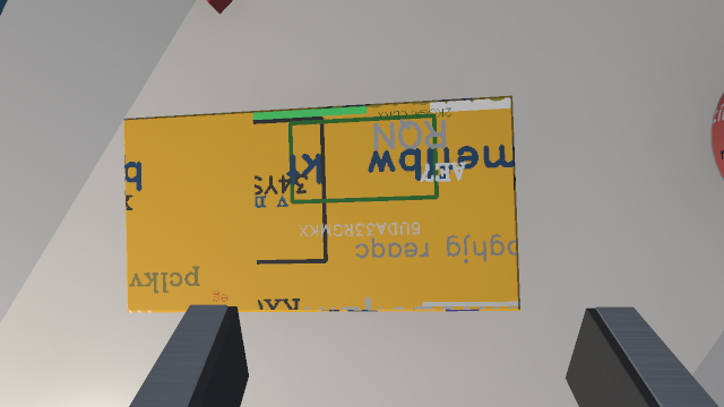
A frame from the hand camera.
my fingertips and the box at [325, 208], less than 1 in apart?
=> Nope
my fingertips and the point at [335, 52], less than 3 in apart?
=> Nope
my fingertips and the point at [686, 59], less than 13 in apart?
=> Yep
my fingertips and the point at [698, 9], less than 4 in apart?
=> Nope
